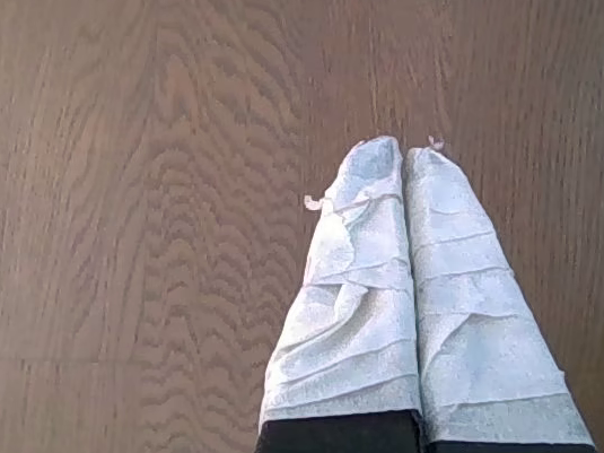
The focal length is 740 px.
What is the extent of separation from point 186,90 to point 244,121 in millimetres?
61

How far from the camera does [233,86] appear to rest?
2.214 feet

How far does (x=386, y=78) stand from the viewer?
0.665 m

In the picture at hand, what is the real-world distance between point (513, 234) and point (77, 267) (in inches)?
15.48

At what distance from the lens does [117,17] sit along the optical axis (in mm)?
687

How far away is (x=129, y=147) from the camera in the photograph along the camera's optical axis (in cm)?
67.7

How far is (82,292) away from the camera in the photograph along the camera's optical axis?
0.670 metres

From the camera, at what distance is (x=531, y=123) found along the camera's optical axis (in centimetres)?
65.1

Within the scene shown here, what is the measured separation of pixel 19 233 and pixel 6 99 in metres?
0.126

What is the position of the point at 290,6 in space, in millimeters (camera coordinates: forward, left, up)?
(677, 10, 206)

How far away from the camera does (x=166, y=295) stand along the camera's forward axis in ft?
2.177

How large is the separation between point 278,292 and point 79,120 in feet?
0.801

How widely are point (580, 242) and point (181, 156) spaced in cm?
36.7

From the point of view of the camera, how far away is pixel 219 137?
0.672 meters

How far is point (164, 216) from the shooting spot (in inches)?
26.35

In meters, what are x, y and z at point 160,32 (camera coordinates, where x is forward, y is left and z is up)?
(0.683, 0.132, 0.182)

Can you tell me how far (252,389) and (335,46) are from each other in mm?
317

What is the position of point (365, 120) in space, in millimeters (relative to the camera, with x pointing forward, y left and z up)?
(663, -58, 97)
